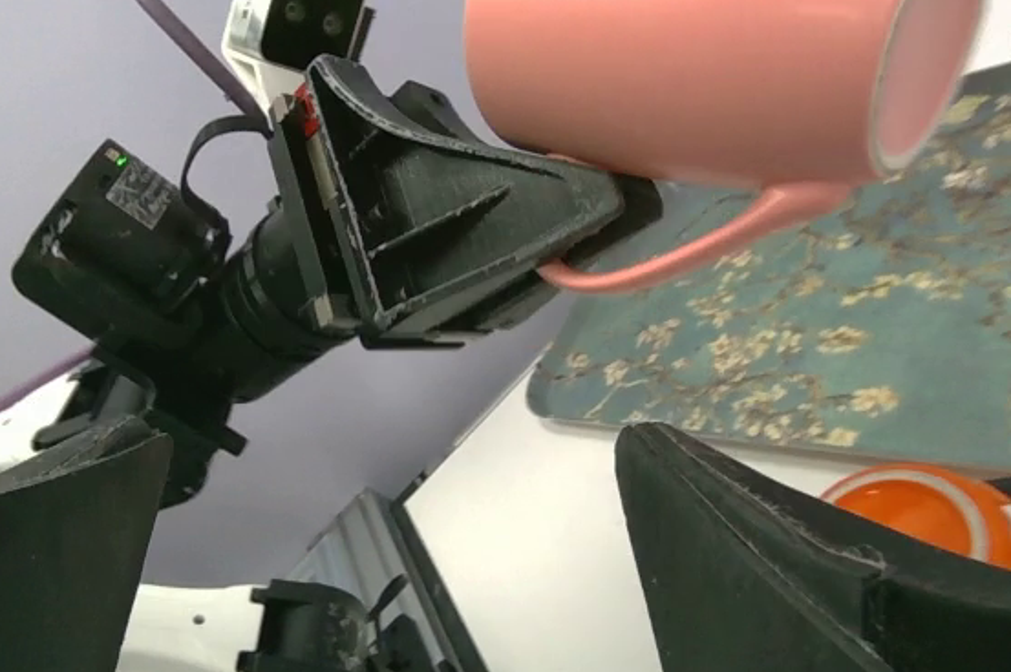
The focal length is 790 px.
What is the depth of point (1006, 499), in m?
0.301
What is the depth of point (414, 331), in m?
0.260
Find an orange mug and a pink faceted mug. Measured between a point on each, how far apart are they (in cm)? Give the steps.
Orange mug: pixel (938, 504), depth ≈ 30.8 cm
Pink faceted mug: pixel (717, 44), depth ≈ 16.9 cm
Difference across the image ≈ 19.3 cm
Depth difference = 30.8 - 16.9 = 13.9 cm
Total distance = √(difference across the image² + depth difference²) = √(19.3² + 13.9²) = 23.8 cm
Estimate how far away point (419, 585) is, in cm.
64.3
